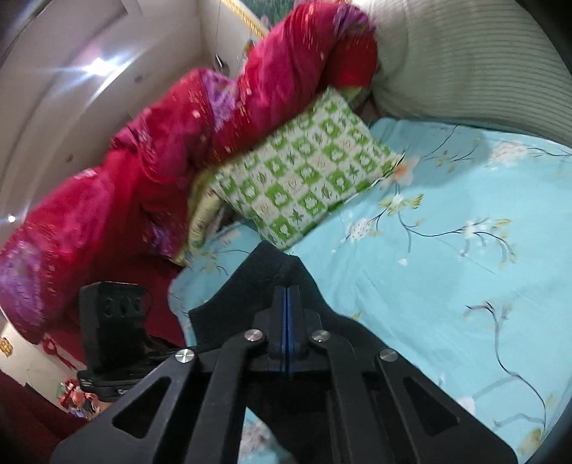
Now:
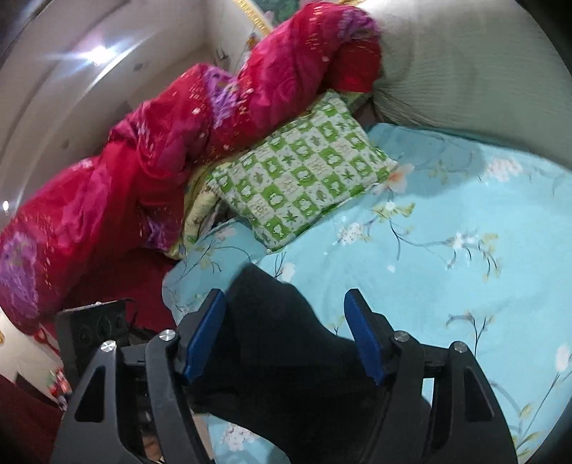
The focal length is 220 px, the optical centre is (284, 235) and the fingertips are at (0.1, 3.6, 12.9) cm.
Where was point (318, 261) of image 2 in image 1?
[326, 259]
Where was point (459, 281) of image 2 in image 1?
[474, 270]
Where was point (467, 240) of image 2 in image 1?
[479, 227]
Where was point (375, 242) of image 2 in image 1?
[385, 236]
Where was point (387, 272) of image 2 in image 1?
[399, 266]
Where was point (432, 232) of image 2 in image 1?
[443, 222]
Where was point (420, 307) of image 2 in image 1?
[436, 300]
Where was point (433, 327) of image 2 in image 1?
[451, 319]
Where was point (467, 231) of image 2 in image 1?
[478, 218]
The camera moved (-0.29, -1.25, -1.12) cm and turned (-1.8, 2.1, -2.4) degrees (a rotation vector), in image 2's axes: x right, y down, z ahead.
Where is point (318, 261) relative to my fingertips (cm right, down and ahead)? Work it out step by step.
In image 1: (326, 259)
Lens distortion: small
With the camera's turn undone = (326, 259) rotated by (1.8, -2.1, 2.4) degrees = (317, 253)
Disparity in y = 253 - 261 = -8 px, too small to triangulate
Depth by eye ≈ 35.5 cm
Right of the camera = (x - centre x) × depth / focal length = (318 - 284) × 35.5 / 220 = 5.5 cm
Down from the camera = (y - centre y) × depth / focal length = (261 - 235) × 35.5 / 220 = 4.2 cm
Offset = (right, down, depth) - fingertips = (5.5, 4.2, 35.5) - (0.1, 3.6, 12.9) = (5.4, 0.6, 22.6) cm
Between the fingers? no
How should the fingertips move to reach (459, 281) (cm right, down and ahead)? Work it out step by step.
In image 1: (474, 270)
Lens distortion: large, but it mostly cancels out here
With the camera's turn undone = (474, 270) rotated by (1.8, -2.1, 2.4) degrees = (458, 269)
Disparity in y = 269 - 281 = -12 px
Pixels from centre = 269 - 235 = 34 px
Depth = (focal length × move down - pixels from centre × move ahead) / disparity = (220 × (-1.25) - 34 × (-1.12)) / (-12) = (-275 - (-38.08)) / (-12) = -236.92 / (-12) = 19.7 cm
Right of the camera ≈ 20.9 cm
Down from the camera ≈ 5.6 cm
Offset = (right, down, depth) - fingertips = (20.9, 5.6, 19.7) - (0.1, 3.6, 12.9) = (20.8, 2.0, 6.8) cm
Between the fingers? no
